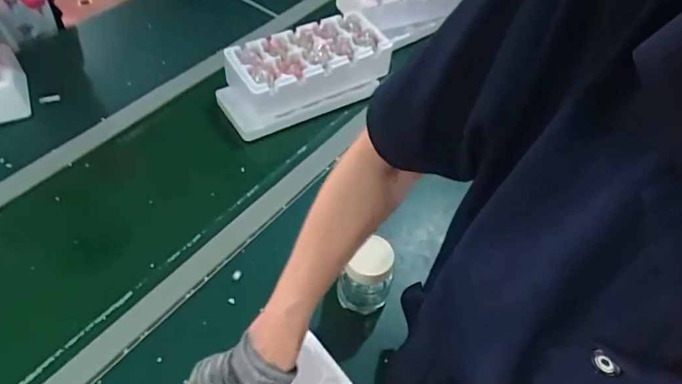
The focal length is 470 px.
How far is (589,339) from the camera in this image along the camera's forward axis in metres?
0.22

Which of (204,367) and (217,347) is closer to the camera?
(204,367)

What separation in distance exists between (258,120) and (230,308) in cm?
36.6

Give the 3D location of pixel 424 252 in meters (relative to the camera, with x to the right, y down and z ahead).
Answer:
(0.132, 0.097, 0.746)

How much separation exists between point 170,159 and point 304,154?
249 millimetres

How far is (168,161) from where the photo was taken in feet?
2.89

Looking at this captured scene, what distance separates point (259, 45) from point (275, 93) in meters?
0.11

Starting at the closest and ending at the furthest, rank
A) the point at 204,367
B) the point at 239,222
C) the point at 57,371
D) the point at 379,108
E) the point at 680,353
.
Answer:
the point at 680,353
the point at 379,108
the point at 204,367
the point at 57,371
the point at 239,222

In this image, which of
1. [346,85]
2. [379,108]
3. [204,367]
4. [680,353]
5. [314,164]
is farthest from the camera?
[346,85]

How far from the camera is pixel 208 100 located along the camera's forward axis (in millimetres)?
896

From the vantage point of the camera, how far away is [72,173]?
0.80 m

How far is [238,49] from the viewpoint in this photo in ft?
2.88

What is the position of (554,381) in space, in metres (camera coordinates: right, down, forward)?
(0.111, 0.098, 0.240)

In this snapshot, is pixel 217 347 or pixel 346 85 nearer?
pixel 217 347

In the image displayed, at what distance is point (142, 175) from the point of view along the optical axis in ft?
2.85

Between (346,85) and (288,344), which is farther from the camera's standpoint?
(346,85)

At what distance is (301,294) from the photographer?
1.273ft

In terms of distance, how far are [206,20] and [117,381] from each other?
3.109 ft

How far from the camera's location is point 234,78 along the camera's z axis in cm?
90.4

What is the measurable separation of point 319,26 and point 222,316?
60.2 cm

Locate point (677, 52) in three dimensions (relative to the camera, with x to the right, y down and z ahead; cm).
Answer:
(12.1, -5.0, 17.3)

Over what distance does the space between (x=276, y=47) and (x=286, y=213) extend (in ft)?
1.19

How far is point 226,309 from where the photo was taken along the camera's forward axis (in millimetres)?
652
